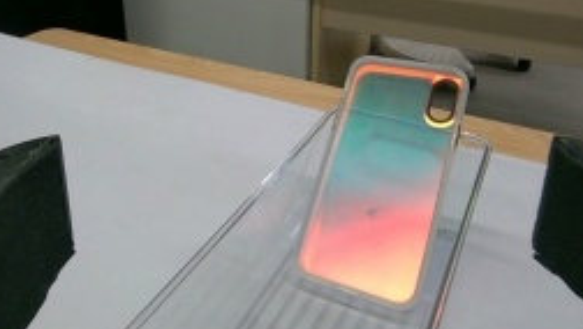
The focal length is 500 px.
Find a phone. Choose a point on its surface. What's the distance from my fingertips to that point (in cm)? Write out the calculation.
Where the fingertips would meet: at (295, 151), depth ≈ 11.2 cm
Phone: at (371, 228), depth ≈ 28.7 cm
Forward = object depth - fingertip depth = 28.7 - 11.2 = 17.5 cm
Right of the fingertips ≈ 5.7 cm
Down from the fingertips ≈ 5.4 cm
Straight-line distance = sqrt(forward^2 + right^2 + down^2) = sqrt(17.5^2 + 5.7^2 + 5.4^2) = 19.2 cm
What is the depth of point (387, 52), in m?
2.02
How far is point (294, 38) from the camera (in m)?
1.62
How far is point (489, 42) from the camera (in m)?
1.36
